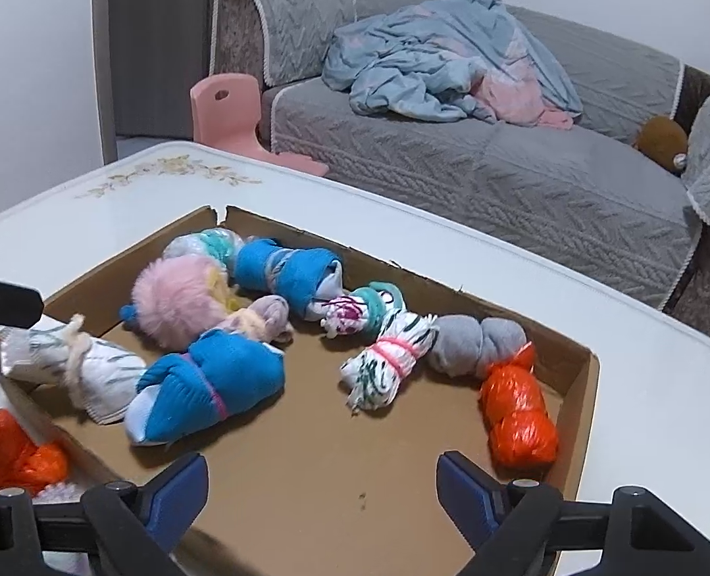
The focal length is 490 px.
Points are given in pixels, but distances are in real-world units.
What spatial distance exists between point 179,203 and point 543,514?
502 millimetres

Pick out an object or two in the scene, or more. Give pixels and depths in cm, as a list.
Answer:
- shallow cardboard box (582, 373): 28.8 cm

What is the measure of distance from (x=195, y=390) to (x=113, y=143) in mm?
1541

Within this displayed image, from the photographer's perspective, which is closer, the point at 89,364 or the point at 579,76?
the point at 89,364

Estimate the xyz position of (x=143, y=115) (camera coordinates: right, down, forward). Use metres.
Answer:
(-1.006, -0.872, 2.129)

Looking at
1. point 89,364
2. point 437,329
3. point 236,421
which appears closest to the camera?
point 89,364

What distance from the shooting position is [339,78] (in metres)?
1.326

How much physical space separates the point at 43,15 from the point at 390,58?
100.4 cm

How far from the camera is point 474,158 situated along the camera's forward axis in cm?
112.3

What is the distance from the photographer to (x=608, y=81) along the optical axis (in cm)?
133.3

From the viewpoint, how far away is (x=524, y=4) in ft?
4.690

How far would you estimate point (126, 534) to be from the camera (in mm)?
67

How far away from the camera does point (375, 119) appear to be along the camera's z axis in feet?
3.956

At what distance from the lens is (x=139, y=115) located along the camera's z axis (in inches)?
83.97

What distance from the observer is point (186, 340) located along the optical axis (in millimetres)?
293

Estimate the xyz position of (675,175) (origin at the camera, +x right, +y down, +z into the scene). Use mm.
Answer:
(948, -363, 1200)

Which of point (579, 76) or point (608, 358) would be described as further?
point (579, 76)

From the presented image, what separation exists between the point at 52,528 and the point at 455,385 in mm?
274
